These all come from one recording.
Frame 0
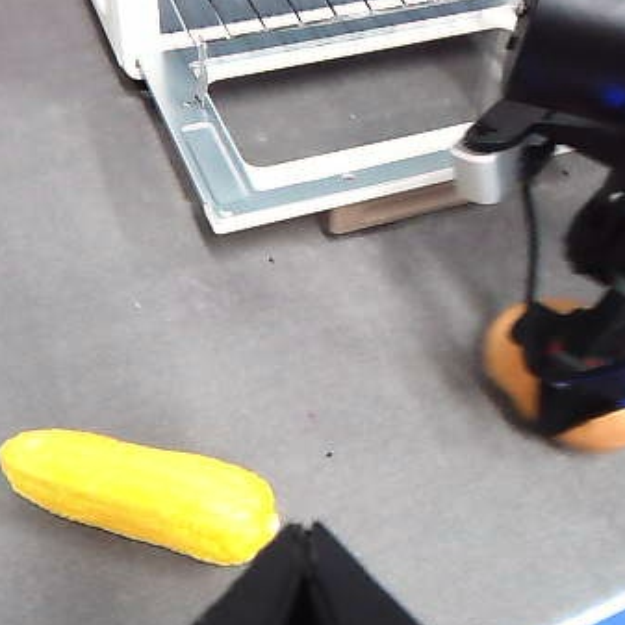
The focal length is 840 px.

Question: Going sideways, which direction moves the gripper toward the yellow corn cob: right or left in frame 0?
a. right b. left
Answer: b

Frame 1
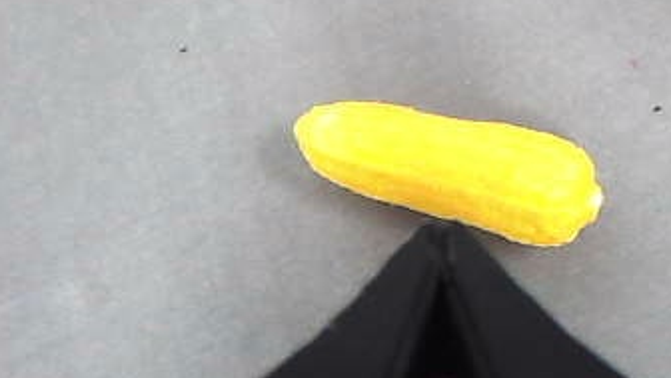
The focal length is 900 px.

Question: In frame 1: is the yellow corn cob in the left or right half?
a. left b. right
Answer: b

